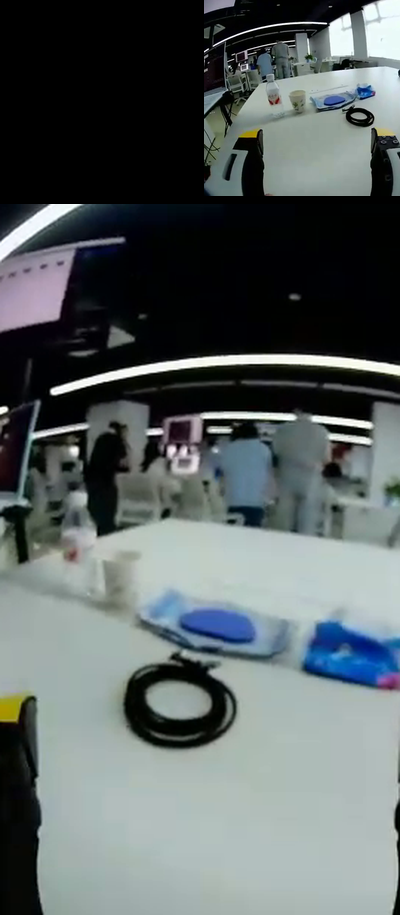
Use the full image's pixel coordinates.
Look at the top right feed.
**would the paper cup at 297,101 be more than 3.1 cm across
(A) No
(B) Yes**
B

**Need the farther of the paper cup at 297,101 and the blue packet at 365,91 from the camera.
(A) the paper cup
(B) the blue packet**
B

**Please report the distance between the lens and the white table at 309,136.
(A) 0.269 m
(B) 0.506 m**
A

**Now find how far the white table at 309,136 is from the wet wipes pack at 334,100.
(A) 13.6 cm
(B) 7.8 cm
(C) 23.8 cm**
C

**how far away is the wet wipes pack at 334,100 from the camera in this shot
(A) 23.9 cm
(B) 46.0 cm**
B

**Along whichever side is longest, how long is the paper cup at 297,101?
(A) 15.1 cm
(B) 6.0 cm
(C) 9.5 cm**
C

